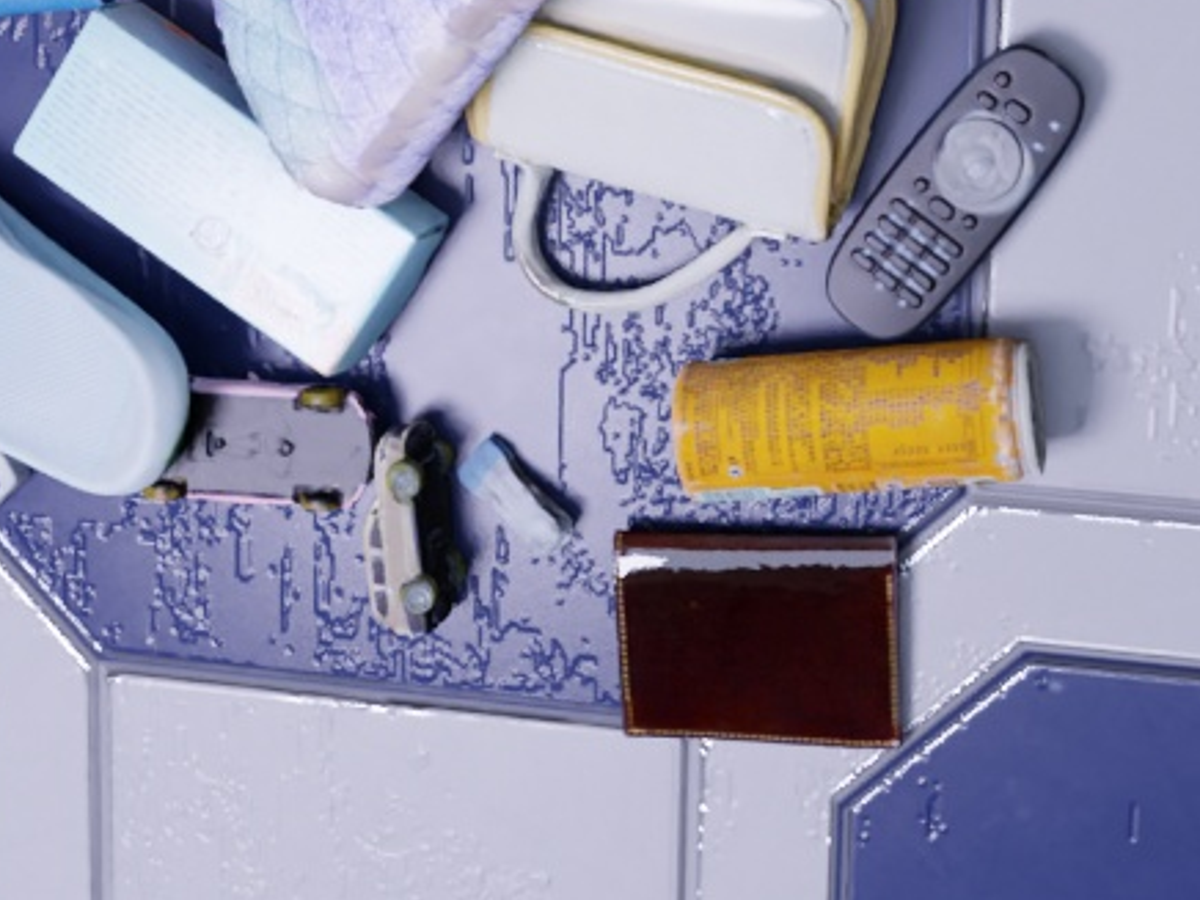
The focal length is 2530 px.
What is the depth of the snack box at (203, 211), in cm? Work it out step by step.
Endpoints: (59, 64), (404, 306)
Physical size ≈ 17.9 cm
Size in pixels = √((404 − 59)² + (306 − 64)²) = 421 px
Distance = focal length × physical size / size in pixels = 2530 × 17.9 / 421 = 107.6 cm
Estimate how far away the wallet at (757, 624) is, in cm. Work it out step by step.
Endpoints: (617, 637), (899, 637)
Physical size ≈ 11.9 cm
Size in pixels = 899 − 617 = 282 px
Distance = focal length × physical size / size in pixels = 2530 × 11.9 / 282 = 106.8 cm
